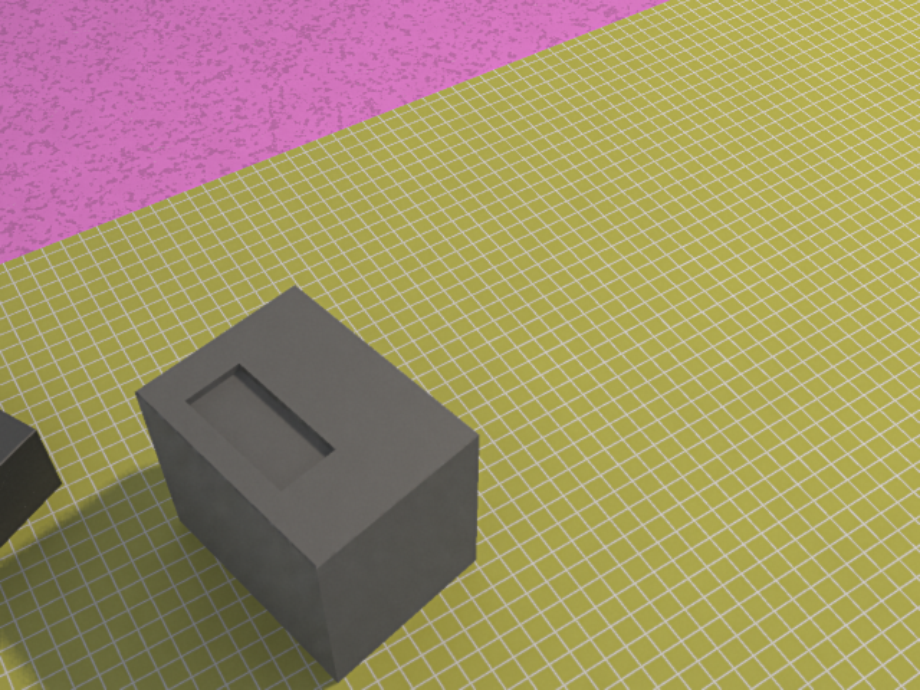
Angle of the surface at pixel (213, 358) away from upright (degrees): 90
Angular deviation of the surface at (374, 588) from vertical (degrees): 0
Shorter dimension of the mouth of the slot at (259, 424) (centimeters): 2
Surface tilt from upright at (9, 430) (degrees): 90
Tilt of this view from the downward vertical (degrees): 40
